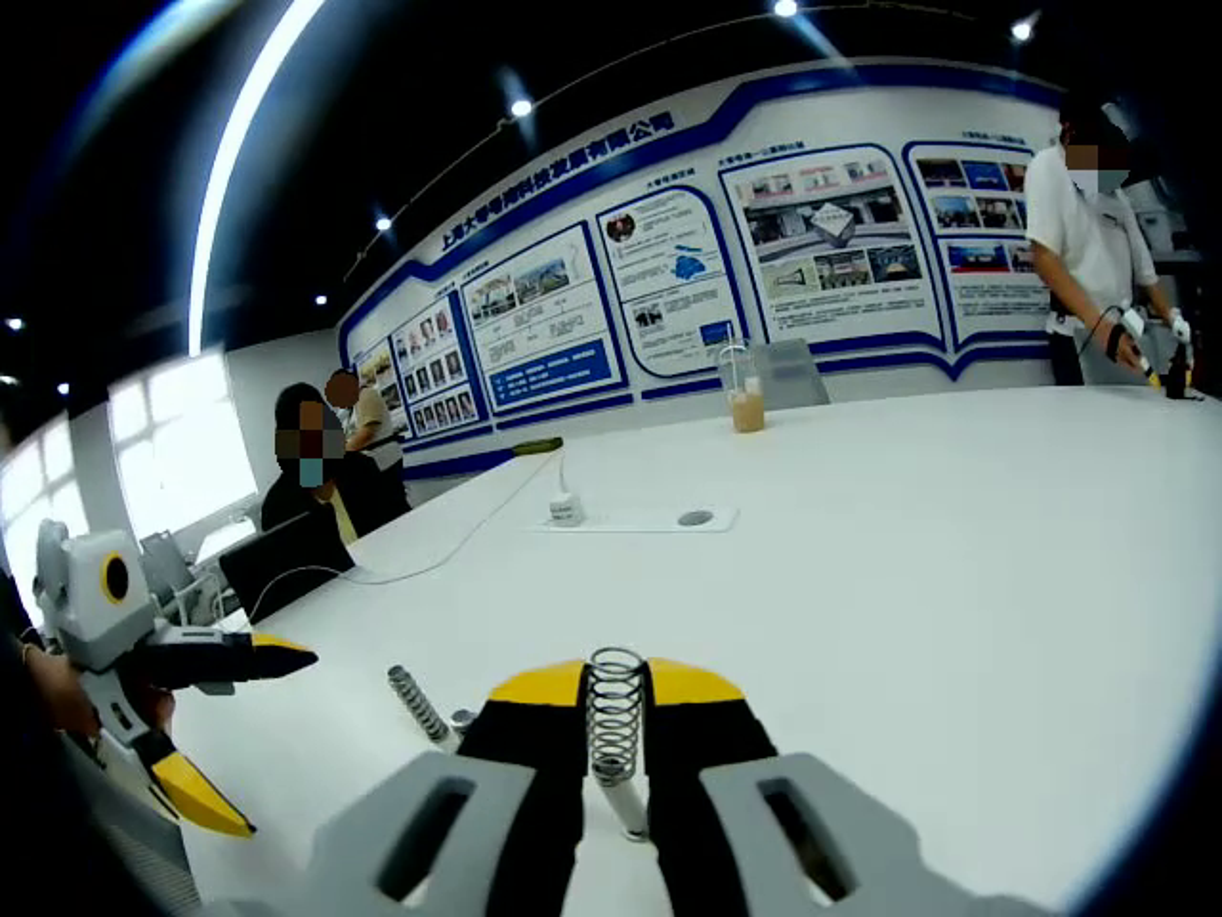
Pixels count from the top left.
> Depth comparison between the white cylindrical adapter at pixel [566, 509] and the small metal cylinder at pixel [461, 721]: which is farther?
the white cylindrical adapter
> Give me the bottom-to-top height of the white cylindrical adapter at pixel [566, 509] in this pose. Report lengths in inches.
about 1.6 in
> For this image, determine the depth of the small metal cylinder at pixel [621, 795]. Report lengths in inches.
about 4.4 in
